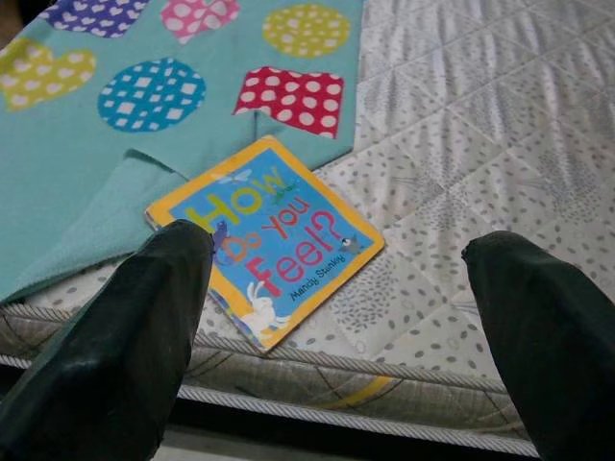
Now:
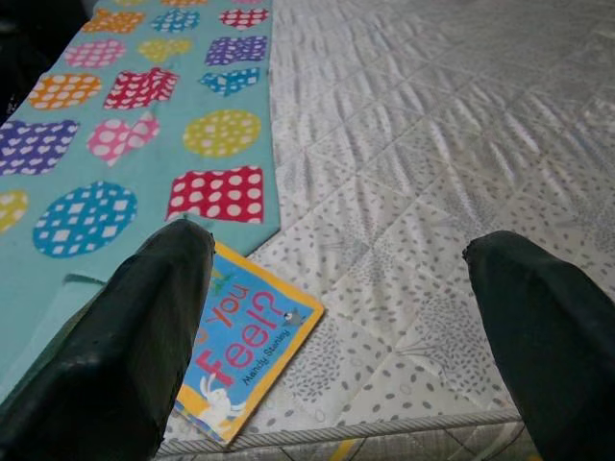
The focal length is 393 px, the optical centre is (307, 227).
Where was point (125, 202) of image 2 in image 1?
[194, 86]
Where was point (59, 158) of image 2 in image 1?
[130, 25]
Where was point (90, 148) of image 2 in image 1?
[163, 19]
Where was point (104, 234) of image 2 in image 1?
[168, 116]
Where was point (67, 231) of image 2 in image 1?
[132, 105]
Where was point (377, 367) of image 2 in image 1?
[428, 314]
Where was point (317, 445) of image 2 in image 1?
[353, 373]
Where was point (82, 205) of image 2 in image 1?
[149, 80]
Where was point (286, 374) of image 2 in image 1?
[334, 299]
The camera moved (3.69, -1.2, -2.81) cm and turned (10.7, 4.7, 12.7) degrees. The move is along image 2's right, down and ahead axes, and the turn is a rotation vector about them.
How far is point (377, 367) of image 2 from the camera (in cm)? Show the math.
Match in image 1: (428, 314)
Lens distortion: small
Without the rotation = (428, 314) rotated by (-10.7, -4.7, -12.7) degrees = (424, 365)
Parallax in x = 424 - 377 = 47 px
Pixels from centre = 424 - 307 = 117 px
Depth = (focal length × move right - pixels from centre × move ahead) / parallax = (393 × 3.69 - 117 × (-2.81)) / 47 = (1450.17 - (-328.77)) / 47 = 1778.94 / 47 = 37.8 cm
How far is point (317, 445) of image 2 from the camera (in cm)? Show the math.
Match in image 1: (353, 373)
Lens distortion: small
Without the rotation = (353, 373) rotated by (-10.7, -4.7, -12.7) degrees = (365, 449)
Parallax in x = 365 - 317 = 48 px
Pixels from centre = 365 - 307 = 58 px
Depth = (focal length × move right - pixels from centre × move ahead) / parallax = (393 × 3.69 - 58 × (-2.81)) / 48 = (1450.17 - (-162.98)) / 48 = 1613.15 / 48 = 33.6 cm
